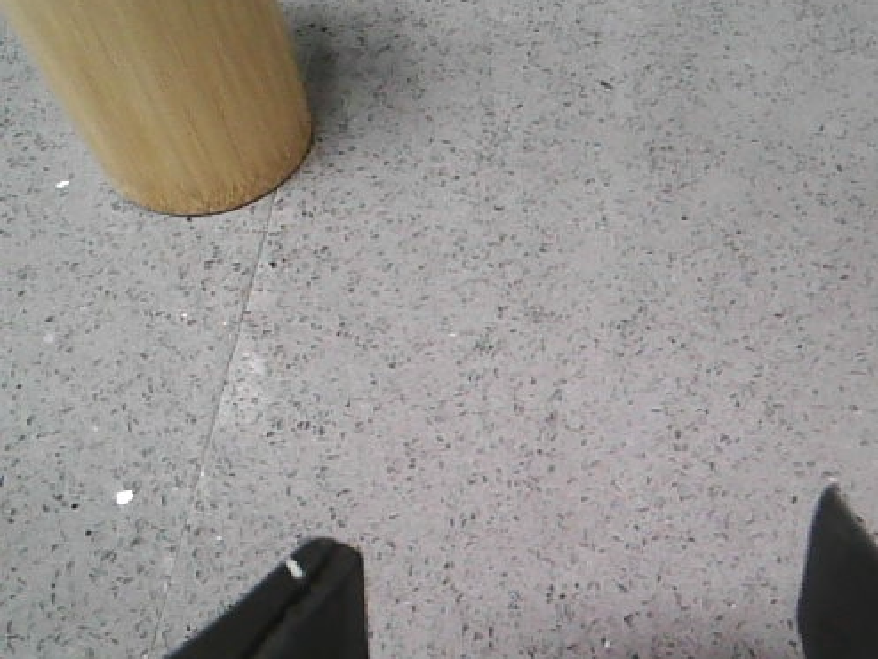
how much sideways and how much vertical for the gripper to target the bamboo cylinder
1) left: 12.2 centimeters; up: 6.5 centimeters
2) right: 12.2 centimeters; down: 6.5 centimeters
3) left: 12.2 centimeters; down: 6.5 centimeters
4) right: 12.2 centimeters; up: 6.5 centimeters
1) left: 12.2 centimeters; up: 6.5 centimeters
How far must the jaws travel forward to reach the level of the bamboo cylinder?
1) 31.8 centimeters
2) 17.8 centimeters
2) 17.8 centimeters
